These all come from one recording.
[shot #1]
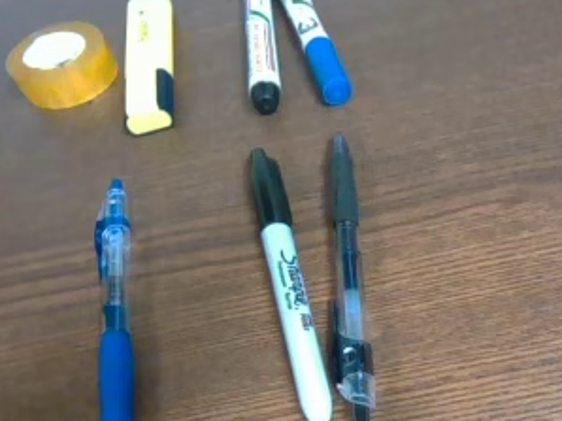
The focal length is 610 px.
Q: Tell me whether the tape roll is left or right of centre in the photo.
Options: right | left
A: left
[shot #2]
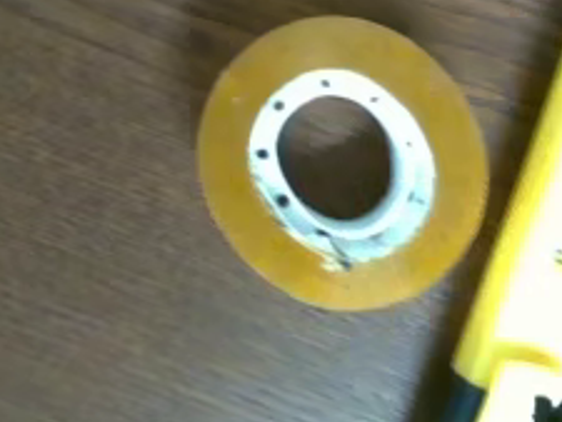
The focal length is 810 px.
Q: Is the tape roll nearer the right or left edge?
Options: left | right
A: right
